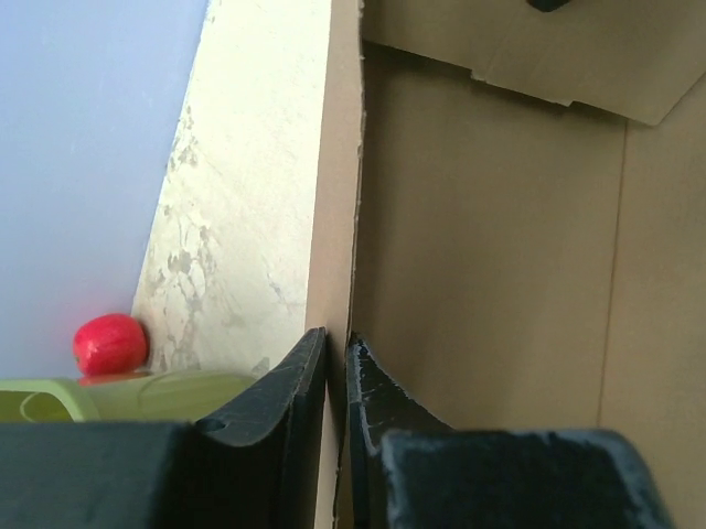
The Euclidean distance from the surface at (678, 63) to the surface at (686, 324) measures 12.3 cm.
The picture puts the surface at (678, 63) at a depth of 19.0 cm.
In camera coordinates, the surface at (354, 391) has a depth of 9.2 cm.
